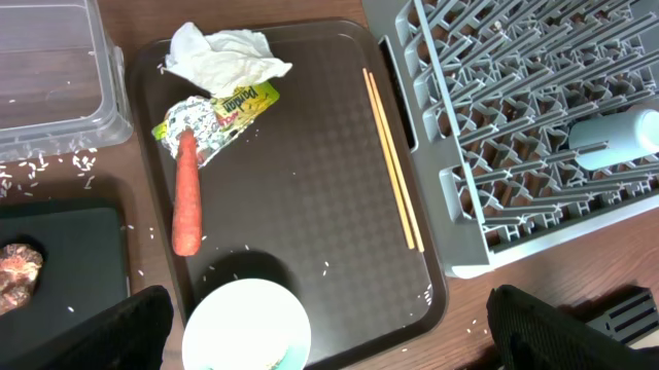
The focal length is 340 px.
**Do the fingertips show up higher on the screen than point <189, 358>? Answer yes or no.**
Yes.

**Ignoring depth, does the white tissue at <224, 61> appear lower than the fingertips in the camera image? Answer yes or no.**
No.

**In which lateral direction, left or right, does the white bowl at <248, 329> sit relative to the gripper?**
Left, no doubt.

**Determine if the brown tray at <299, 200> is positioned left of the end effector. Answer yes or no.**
Yes.

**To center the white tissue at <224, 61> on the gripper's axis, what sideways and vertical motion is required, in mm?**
Move 119 millimetres to the left and 33 millimetres up.

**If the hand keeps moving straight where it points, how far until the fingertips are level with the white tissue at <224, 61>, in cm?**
32.1 centimetres ahead.

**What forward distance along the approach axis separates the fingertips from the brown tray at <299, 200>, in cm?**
Roughly 27.4 centimetres.

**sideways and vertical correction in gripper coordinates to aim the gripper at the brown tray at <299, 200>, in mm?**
To line the gripper up with the brown tray at <299, 200> in its own frame, it should move 39 millimetres to the left and 117 millimetres down.

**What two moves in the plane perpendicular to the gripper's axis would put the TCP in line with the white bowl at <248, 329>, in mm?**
In the tool frame, pointing the fingers straight at the white bowl at <248, 329> calls for a shift of 88 millimetres to the left and 219 millimetres down.

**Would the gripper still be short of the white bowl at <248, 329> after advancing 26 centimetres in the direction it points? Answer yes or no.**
No.

